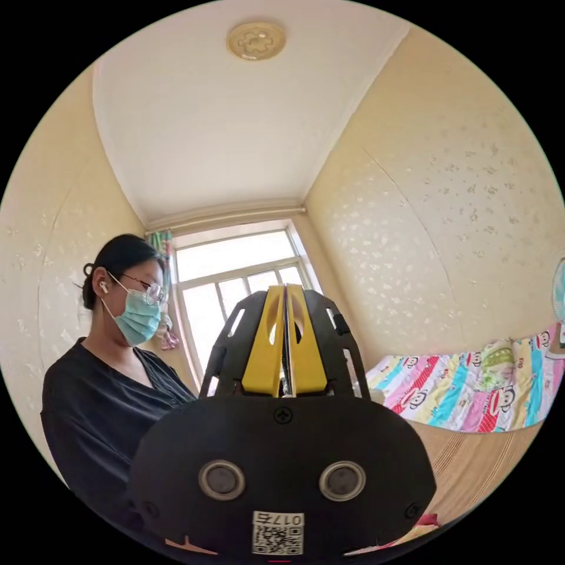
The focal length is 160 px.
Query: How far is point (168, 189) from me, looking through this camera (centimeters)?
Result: It's 145.9 centimeters away.
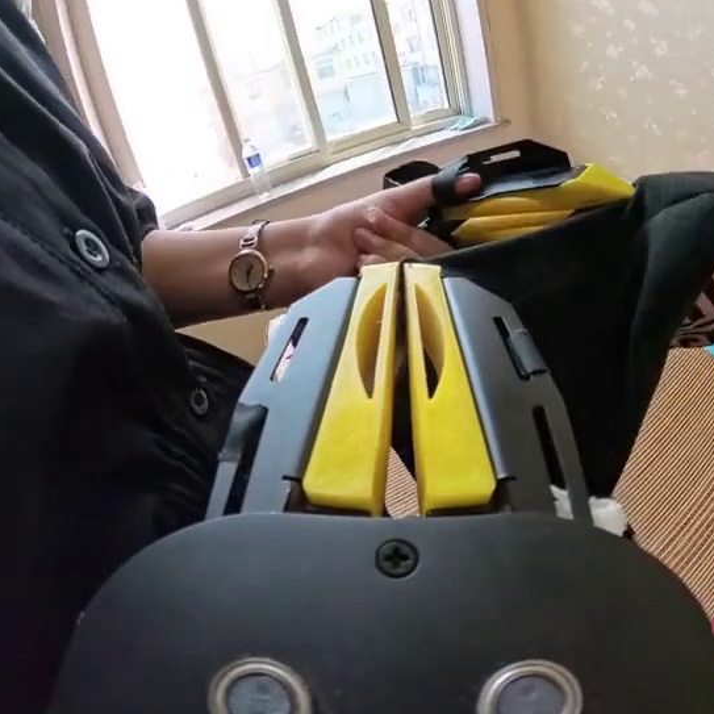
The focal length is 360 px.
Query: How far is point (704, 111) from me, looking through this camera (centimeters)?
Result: It's 74.9 centimeters away.
